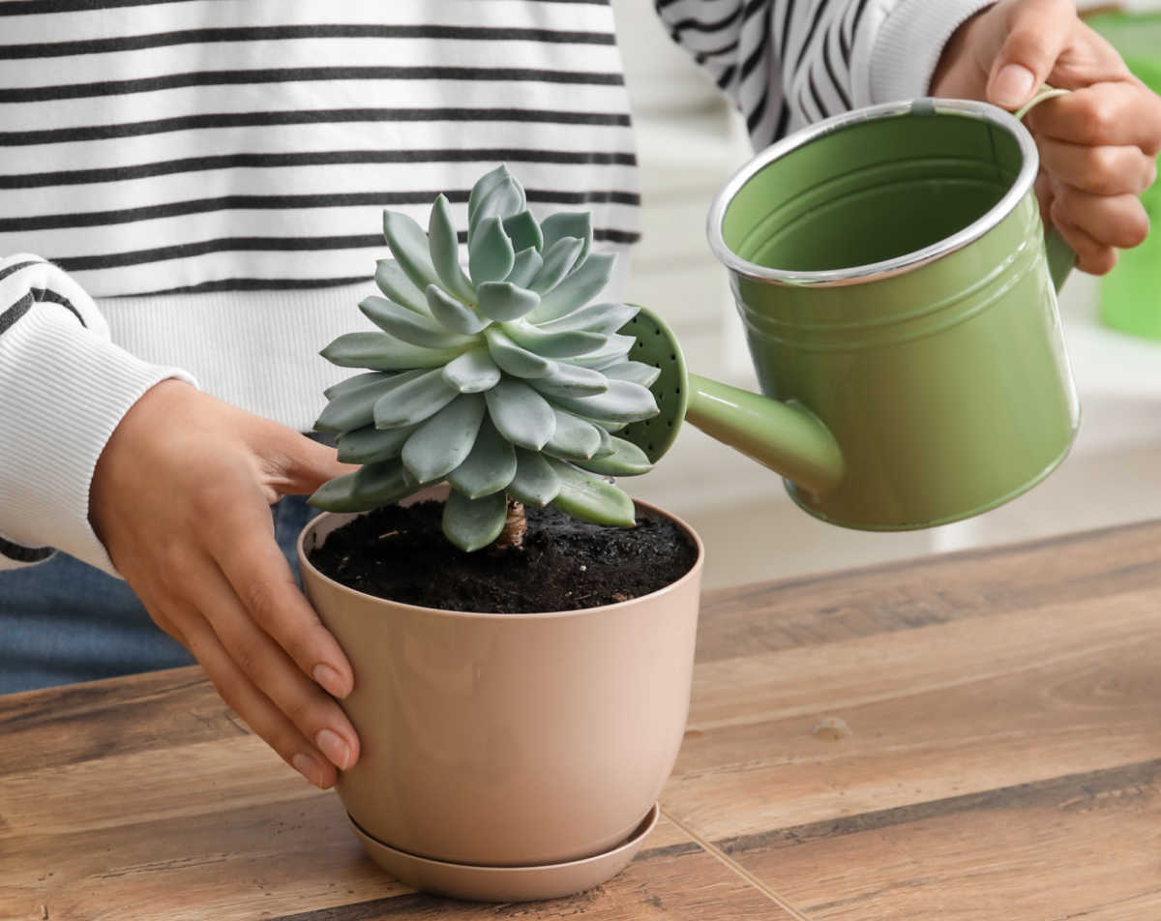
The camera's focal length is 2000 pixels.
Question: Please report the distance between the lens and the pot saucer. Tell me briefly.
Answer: Roughly 78 centimeters from the viewpoint.

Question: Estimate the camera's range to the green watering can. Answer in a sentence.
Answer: I'd estimate 82 centimeters.

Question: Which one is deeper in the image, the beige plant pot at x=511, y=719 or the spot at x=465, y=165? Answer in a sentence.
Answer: It would be the spot at x=465, y=165.

